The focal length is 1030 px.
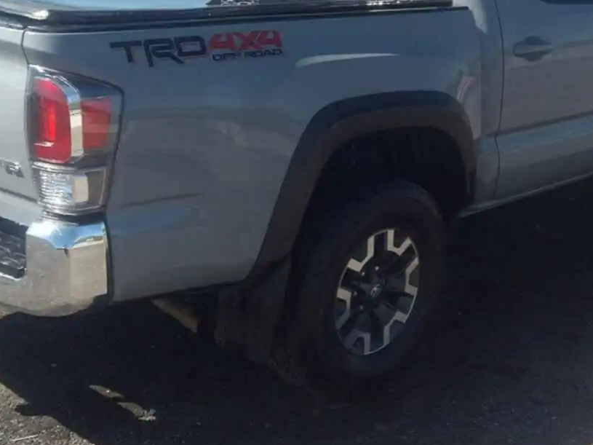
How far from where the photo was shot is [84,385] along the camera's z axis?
411cm

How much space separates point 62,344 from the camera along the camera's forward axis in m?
4.45

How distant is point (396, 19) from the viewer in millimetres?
3729

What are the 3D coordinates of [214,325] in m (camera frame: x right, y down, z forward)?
(-0.28, 0.35, 3.61)

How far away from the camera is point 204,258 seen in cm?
328

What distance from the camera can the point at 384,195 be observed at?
3.76 m

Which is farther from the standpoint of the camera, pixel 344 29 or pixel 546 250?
pixel 546 250

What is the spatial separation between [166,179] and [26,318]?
1.85m

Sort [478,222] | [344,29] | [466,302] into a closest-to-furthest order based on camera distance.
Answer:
[344,29] → [466,302] → [478,222]

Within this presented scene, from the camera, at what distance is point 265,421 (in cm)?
389

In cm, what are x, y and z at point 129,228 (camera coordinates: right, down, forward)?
(-49, 1, 306)

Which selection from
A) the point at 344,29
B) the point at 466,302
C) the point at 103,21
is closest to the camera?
the point at 103,21

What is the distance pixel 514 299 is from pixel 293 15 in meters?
2.29

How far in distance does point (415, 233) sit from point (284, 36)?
40.8 inches

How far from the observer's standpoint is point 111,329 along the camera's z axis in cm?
459

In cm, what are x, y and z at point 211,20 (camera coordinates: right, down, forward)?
(-26, -61, 312)

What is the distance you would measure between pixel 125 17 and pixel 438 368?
6.90 feet

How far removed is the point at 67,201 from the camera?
117 inches

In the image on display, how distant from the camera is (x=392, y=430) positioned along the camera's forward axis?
12.5 feet

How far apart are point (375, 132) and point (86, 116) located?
1221 mm

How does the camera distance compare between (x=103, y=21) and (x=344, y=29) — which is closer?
(x=103, y=21)

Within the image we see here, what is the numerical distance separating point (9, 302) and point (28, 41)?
79 cm
